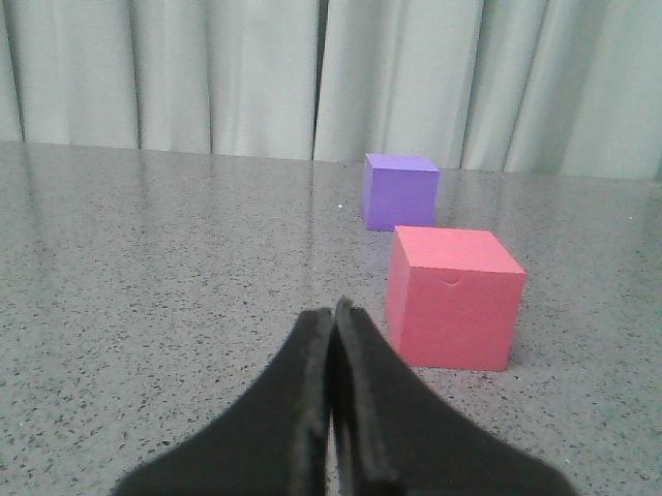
Q: If the pink-red cube @ (456, 283) and the purple cube @ (400, 183) were towed in a line straight toward the camera, would the purple cube @ (400, 183) be in front?
A: no
Q: Is the pink-red cube @ (456, 283)'s pixel x-coordinate less than half the image width?
A: no
Q: With fake shallow focus locked on the nearest part of the scene, which of the pink-red cube @ (456, 283) or the purple cube @ (400, 183) would look crisper?
A: the pink-red cube
